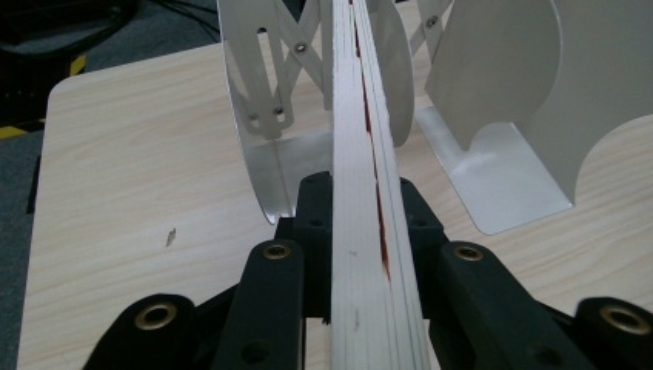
<question>Estimate the camera's range to the point at (190, 39).</question>
<answer>137.5 centimetres.</answer>
<question>The point at (593, 218) is less than 10 centimetres from camera, true?</question>
<answer>no</answer>
<question>Give me the depth of the point at (589, 173).</question>
<answer>Its depth is about 29.0 centimetres.</answer>
<question>From this vantage point, how far off is the point at (210, 181)?</question>
<answer>It's about 29.4 centimetres away.</answer>
<question>the point at (230, 201) further than 54 centimetres from cam</question>
<answer>no</answer>
